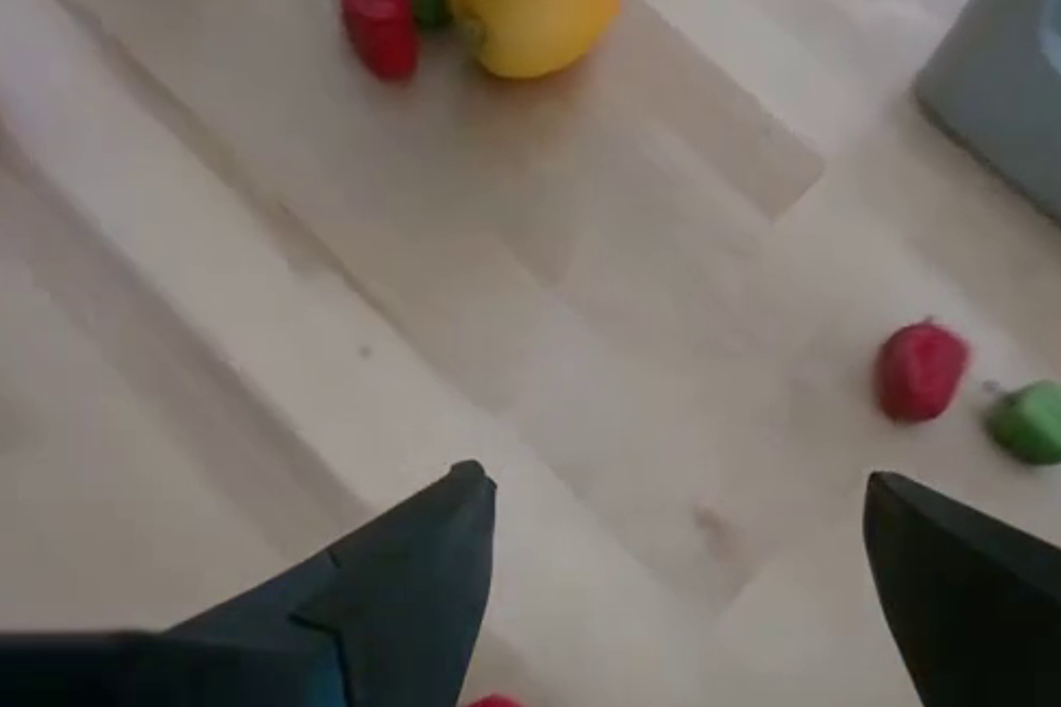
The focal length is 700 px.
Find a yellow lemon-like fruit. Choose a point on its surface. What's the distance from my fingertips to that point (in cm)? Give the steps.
Where the fingertips would meet: at (693, 493), depth ≈ 10.9 cm
Yellow lemon-like fruit: at (536, 22), depth ≈ 24.6 cm
Forward = object depth − fingertip depth = 24.6 − 10.9 = 13.7 cm
Right of the fingertips ≈ -4.2 cm
Down from the fingertips ≈ -14.3 cm
Distance = √(forward² + right² + down²) = √(13.7² + (-4.2)² + (-14.3)²) = 20.2 cm
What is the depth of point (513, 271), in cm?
25.1
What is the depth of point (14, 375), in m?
0.198
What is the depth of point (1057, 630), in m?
0.067
